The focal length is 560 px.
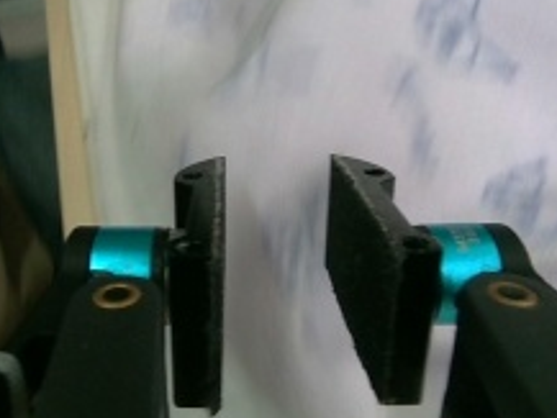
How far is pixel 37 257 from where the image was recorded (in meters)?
0.294

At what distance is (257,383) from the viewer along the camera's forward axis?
0.162 m

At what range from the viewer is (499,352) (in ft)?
0.207

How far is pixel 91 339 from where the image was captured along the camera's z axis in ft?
0.198

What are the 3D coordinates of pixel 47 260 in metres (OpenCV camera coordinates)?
(-0.127, 0.028, 0.297)

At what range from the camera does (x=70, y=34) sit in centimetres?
25.4

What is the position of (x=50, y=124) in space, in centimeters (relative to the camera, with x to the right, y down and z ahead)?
(-14.9, -5.5, 34.9)

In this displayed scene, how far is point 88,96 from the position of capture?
0.752ft

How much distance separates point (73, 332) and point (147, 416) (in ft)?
0.052

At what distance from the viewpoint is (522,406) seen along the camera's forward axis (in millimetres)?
58

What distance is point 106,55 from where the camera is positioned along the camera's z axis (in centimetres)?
24.4

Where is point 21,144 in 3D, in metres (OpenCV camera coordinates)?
(-0.165, -0.041, 0.342)

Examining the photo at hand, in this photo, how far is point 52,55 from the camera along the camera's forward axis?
0.248 m
